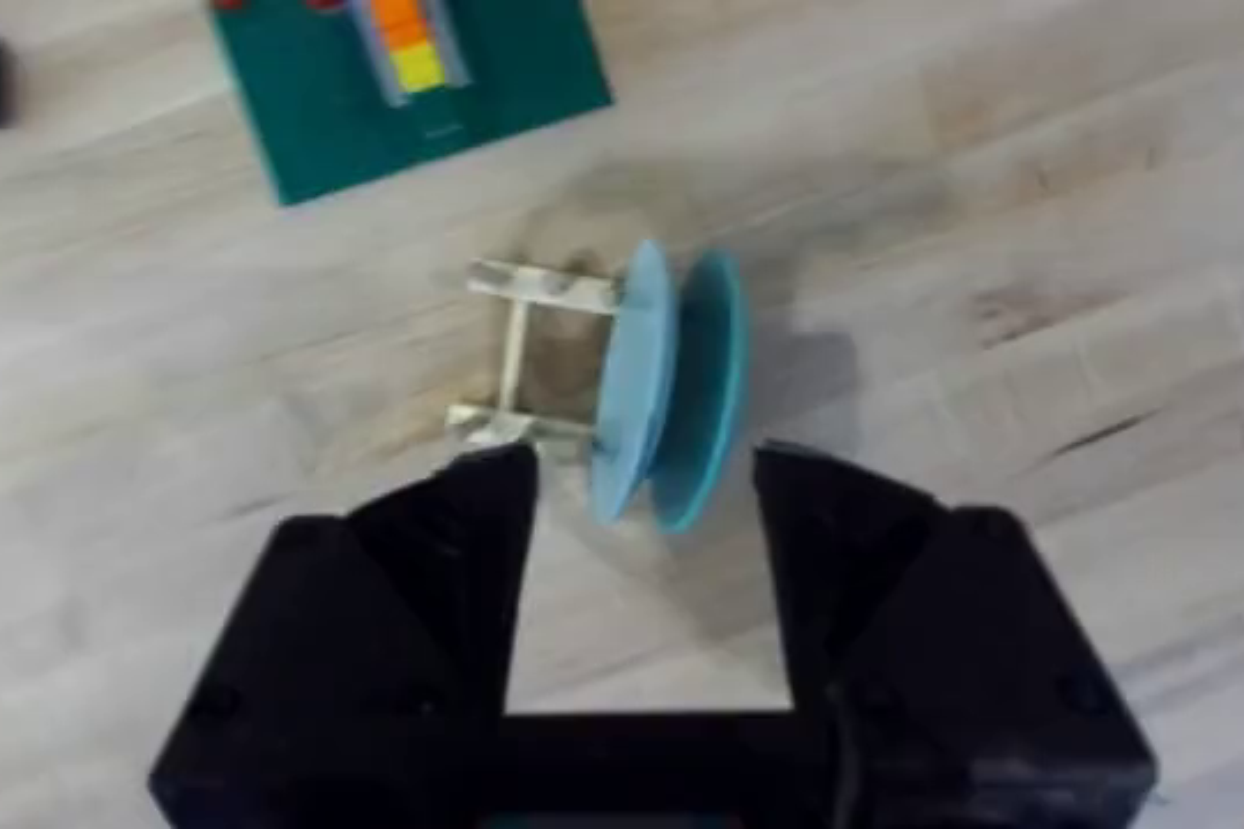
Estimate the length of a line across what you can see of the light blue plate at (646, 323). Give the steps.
True size ≈ 10.0 cm
Edge pixels: (610, 520), (662, 249)
Size in pixels = √((662 - 610)² + (520 - 249)²) = 276 px
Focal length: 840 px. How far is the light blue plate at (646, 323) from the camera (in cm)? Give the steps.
Depth = focal length · true size / size in pixels = 840 · 10.0 / 276 = 30.4 cm
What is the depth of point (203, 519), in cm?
39.7
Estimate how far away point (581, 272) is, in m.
0.39
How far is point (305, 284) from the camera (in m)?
0.39
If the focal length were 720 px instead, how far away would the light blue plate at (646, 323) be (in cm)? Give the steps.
Depth = focal length · true size / size in pixels = 720 · 10.0 / 276 = 26.1 cm
